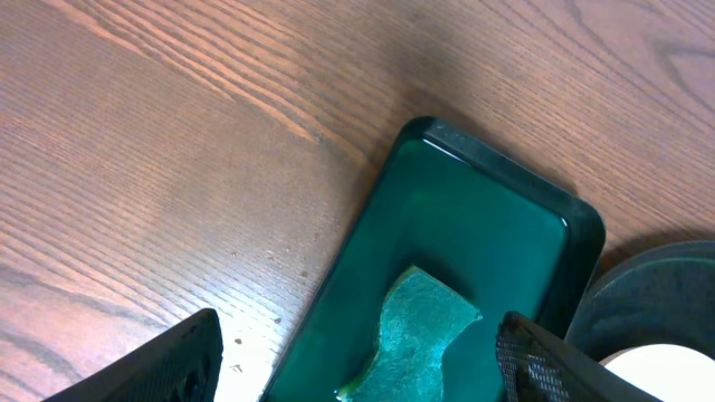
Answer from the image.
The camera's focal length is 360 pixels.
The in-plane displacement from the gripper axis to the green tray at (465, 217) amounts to 90 mm right and 77 mm down.
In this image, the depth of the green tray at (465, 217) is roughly 311 mm.
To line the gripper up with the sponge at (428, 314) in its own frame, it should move 52 mm right and 127 mm down.
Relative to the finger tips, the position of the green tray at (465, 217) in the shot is higher.
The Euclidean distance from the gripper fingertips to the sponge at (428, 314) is 196 mm.
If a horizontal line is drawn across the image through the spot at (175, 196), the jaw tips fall below it.
